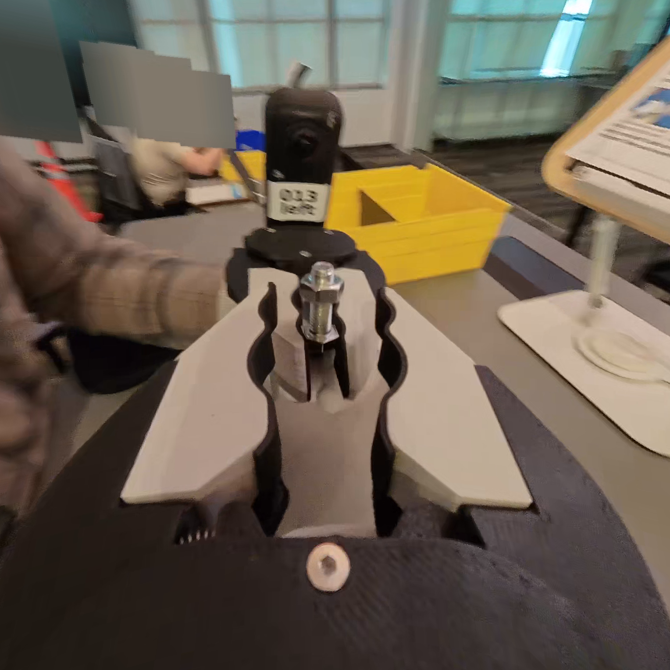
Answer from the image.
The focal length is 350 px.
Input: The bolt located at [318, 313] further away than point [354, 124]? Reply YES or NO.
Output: NO.
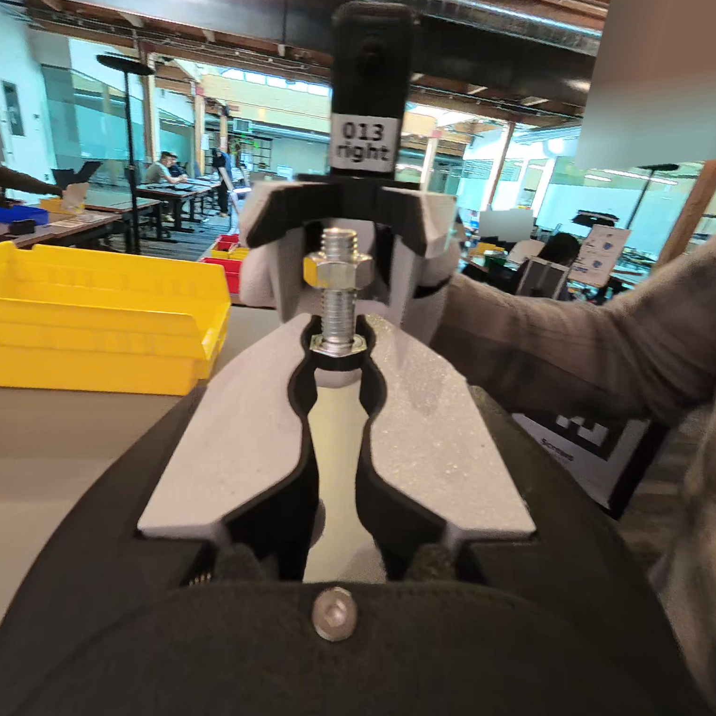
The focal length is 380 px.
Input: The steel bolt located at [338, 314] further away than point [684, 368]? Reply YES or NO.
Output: NO.
